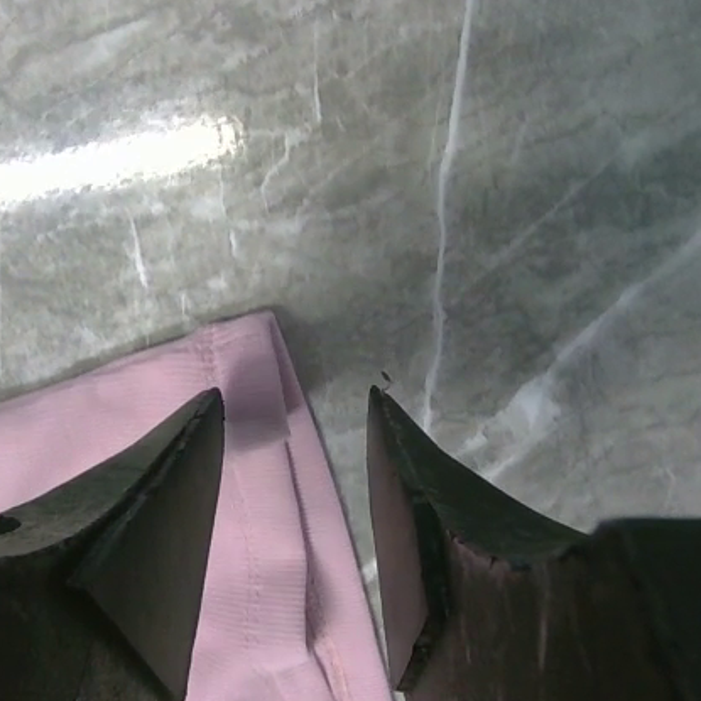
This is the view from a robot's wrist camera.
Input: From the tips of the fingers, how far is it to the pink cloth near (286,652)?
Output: 3.7 inches
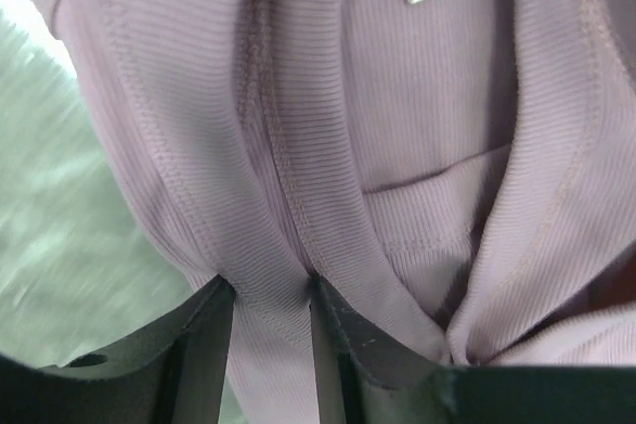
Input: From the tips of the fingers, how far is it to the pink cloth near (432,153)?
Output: 2.7 inches
